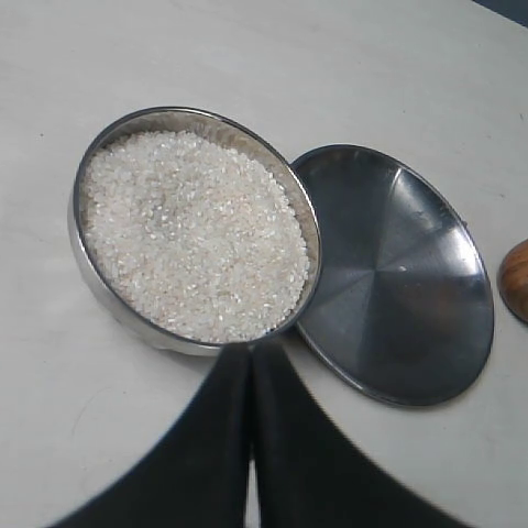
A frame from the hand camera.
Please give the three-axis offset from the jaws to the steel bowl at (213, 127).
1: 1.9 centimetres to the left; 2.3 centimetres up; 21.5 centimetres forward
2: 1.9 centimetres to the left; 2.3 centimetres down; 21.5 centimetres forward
1
